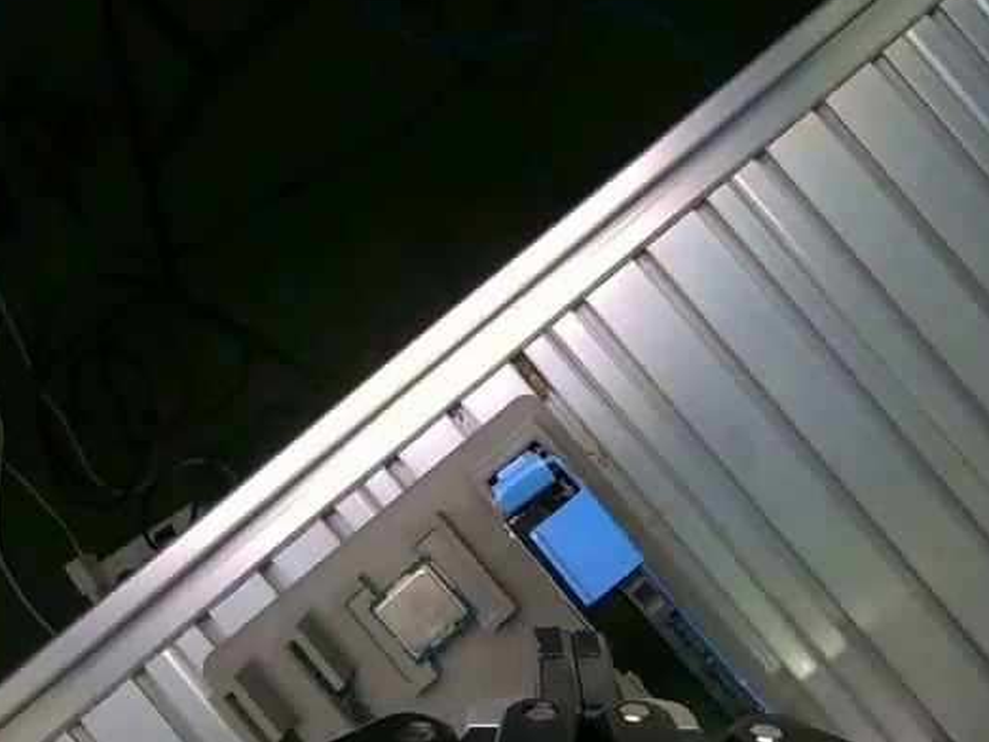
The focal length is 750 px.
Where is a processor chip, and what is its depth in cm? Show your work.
Position in the image: (422, 612)
Edge pixels: (396, 581), (445, 640)
Apparent size = sqrt((445 - 396)^2 + (640 - 581)^2) = 77 px
Actual size ≈ 3.5 cm
Distance from the camera = focal length * actual size / apparent size = 750 * 3.5 / 77 = 34.1 cm
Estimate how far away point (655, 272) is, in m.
0.377
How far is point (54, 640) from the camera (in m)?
0.362
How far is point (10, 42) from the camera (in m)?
1.209
